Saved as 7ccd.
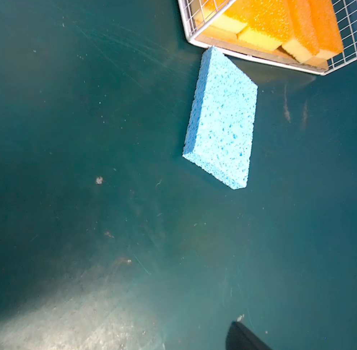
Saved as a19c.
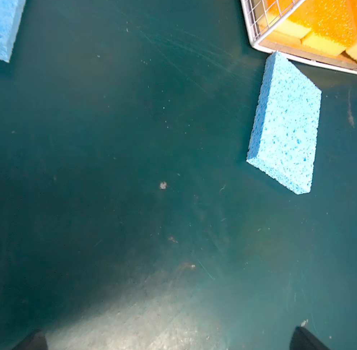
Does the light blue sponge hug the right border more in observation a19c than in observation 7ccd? yes
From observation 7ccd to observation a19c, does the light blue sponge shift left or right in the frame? right
